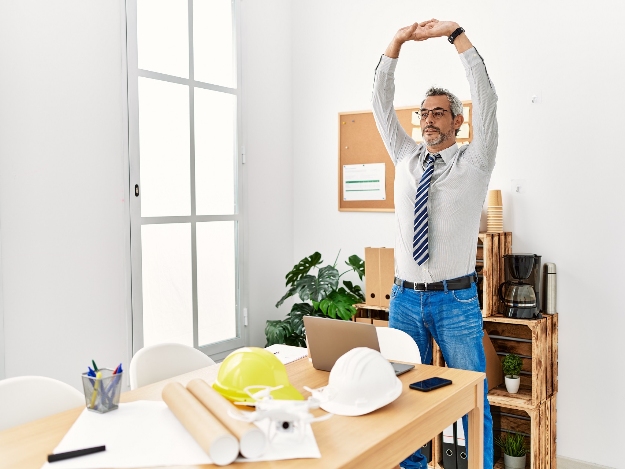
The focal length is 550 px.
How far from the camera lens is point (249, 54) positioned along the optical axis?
3.64 m

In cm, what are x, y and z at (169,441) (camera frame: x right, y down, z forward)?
(-32, 47, 123)

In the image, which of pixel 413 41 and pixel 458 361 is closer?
pixel 458 361

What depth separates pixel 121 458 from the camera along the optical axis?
115 cm

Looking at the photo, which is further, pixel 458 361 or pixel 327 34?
pixel 327 34

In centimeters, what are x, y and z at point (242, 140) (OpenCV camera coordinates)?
(-46, -62, 359)

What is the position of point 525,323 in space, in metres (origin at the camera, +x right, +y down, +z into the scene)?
(1.05, 0.44, 2.72)

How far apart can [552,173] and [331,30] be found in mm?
1767

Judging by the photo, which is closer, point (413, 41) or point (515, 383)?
point (515, 383)

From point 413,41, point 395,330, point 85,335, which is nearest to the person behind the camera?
point 395,330

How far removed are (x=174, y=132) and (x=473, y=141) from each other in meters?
1.70

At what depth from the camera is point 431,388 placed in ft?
5.21

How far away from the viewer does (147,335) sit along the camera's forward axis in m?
3.00

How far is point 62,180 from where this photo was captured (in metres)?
2.56

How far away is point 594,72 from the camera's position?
286cm

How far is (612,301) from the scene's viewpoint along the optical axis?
2848 millimetres

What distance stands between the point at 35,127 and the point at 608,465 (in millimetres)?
3286

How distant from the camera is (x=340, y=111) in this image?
12.3 ft

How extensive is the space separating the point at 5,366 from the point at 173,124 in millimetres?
1552

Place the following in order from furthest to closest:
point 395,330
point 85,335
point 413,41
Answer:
point 413,41 → point 85,335 → point 395,330

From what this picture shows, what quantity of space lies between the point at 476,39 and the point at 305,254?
5.89ft

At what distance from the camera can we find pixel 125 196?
2852 millimetres

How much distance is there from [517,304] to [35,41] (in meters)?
2.63
